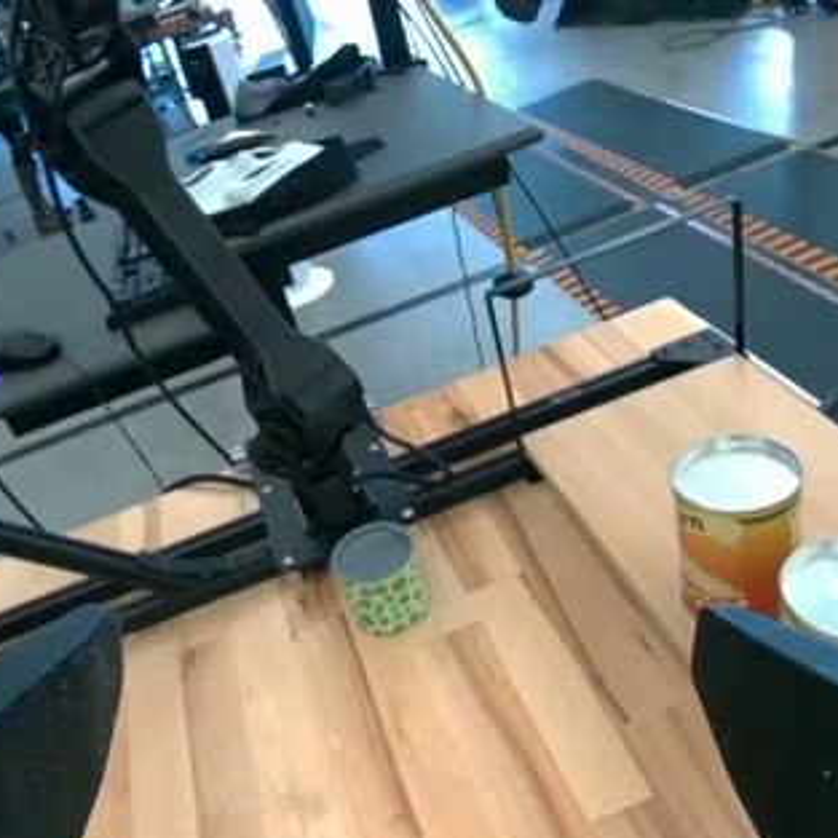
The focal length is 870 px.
The green dotted can at (x=384, y=590) appears at a camera distance of 63 cm.
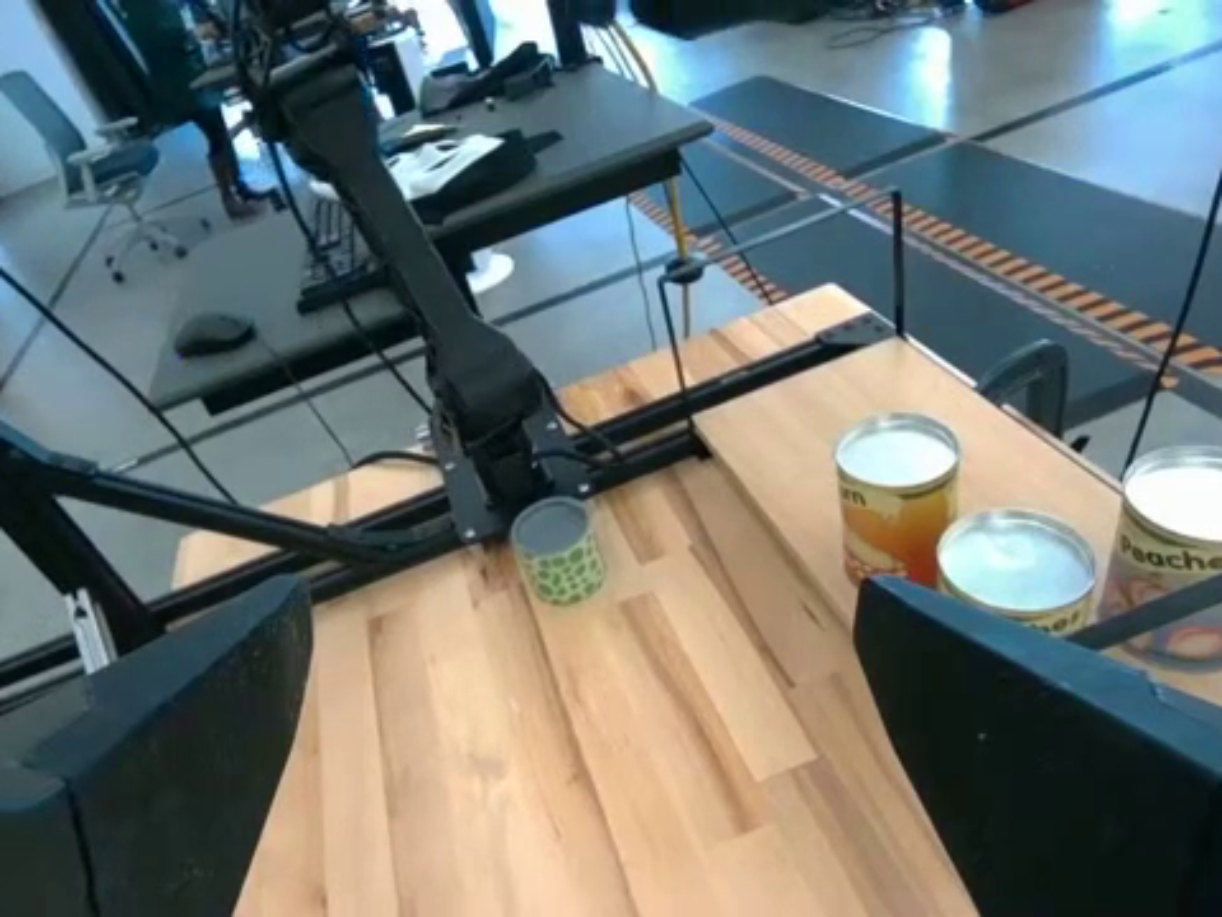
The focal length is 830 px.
The green dotted can at (x=556, y=548) appears at a camera distance of 63 cm.
